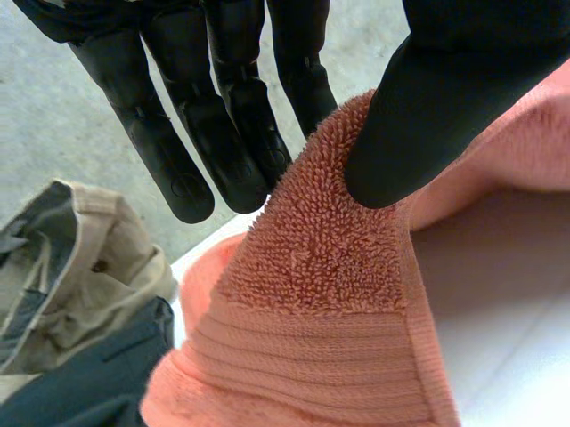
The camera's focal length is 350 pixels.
Operator: What distance separates point (34, 173) from point (102, 237)? (Unit: centimeters) Round it. Spell it out.
Robot: twenty-six centimetres
Operator: Tell me how far into the scene point (102, 237) sits, measured from the camera. (Unit: centimeters) Round it. Spell it out.
Robot: thirty-eight centimetres
Operator: Point (127, 328) or point (159, 289), which one's closer?
Robot: point (127, 328)
